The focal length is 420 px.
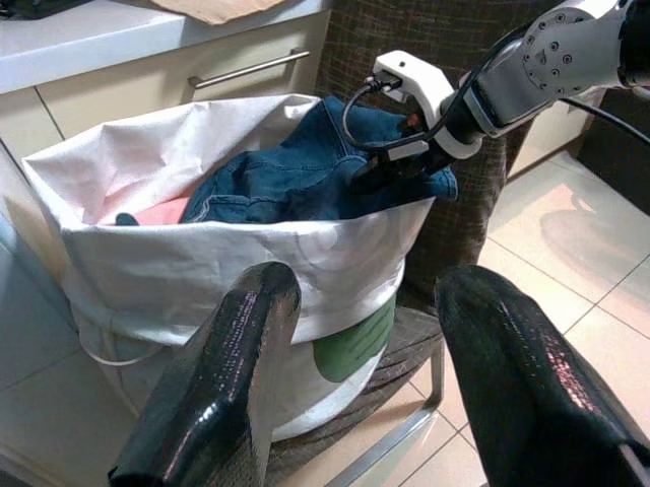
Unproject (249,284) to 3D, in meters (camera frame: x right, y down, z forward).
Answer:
(-0.015, 0.008, 0.081)

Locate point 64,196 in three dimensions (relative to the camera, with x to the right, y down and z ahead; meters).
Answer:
(-0.247, -0.048, 0.383)

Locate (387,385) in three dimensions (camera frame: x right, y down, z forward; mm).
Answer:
(81, 188, 557)

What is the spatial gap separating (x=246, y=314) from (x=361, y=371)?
1.435ft

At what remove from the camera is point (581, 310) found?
1.071m

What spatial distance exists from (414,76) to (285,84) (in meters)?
0.358

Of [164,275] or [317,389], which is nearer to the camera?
[164,275]

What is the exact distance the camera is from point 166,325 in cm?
33.3

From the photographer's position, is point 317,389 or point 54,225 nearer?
point 54,225

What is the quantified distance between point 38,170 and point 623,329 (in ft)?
4.059

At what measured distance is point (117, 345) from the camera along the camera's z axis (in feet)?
1.145

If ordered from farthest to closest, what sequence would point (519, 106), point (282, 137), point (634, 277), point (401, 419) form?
point (634, 277) → point (401, 419) → point (282, 137) → point (519, 106)

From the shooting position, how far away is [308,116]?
1.693 feet

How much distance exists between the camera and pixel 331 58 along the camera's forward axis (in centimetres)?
60.8

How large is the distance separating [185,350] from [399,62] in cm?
34.1

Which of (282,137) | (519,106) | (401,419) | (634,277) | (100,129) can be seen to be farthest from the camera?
(634,277)

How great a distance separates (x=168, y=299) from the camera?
1.045 feet

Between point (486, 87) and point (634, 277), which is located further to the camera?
point (634, 277)

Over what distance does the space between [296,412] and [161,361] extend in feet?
0.547

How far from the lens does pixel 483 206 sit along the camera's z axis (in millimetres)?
498

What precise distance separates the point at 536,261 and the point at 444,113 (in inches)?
40.02

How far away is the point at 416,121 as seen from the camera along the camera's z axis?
1.172 feet

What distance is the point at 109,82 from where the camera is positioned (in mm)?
493
